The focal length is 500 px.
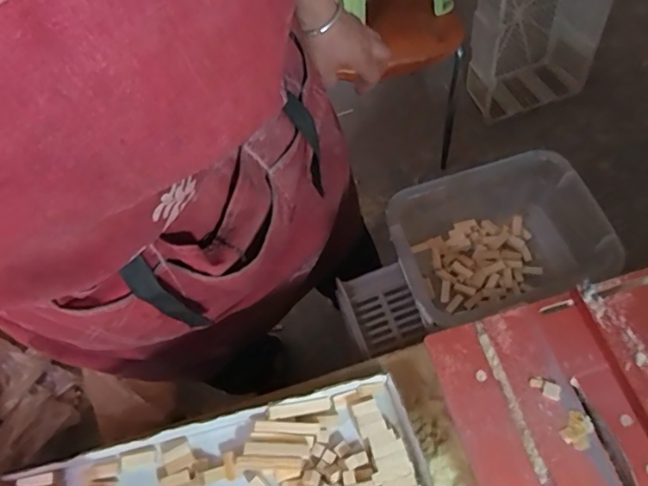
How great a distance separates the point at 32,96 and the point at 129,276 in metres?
0.20

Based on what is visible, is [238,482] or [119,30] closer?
[119,30]

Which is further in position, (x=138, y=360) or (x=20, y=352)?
(x=20, y=352)

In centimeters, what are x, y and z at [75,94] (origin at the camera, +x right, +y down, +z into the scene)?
(-9.7, -5.8, 20.0)

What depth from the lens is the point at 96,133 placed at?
212mm

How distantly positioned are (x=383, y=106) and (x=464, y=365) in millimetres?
1247

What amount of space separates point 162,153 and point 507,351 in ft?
0.94

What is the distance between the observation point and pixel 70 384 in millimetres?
1216

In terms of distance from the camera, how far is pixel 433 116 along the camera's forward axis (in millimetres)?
1481

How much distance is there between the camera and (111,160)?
219 mm

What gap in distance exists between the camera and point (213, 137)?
9.84 inches

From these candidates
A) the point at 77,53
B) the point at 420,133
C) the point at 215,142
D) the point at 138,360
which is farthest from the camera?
the point at 420,133

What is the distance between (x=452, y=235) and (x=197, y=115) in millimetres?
494

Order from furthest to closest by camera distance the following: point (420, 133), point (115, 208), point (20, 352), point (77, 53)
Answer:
1. point (420, 133)
2. point (20, 352)
3. point (115, 208)
4. point (77, 53)

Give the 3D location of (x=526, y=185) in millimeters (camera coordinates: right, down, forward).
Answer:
(274, -78, 663)

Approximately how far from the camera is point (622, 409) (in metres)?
0.35

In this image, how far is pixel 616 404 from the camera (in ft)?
1.15

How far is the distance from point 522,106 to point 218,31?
1479 millimetres

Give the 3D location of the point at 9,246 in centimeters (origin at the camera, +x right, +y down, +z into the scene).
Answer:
(-12.8, 0.2, 21.0)

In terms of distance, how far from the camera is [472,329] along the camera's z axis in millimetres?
392

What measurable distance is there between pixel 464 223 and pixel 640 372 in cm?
35.0

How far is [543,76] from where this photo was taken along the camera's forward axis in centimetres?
149.3
